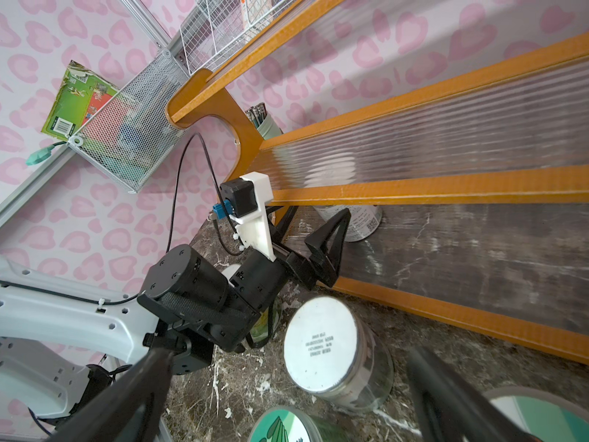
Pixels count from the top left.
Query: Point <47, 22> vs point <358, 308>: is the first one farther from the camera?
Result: yes
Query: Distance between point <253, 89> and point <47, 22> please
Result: 520 millimeters
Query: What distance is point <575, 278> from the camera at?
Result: 245 millimeters
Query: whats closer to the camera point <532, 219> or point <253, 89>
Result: point <532, 219>
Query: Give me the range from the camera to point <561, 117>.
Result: 180 millimeters
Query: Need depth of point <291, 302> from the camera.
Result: 426 millimeters
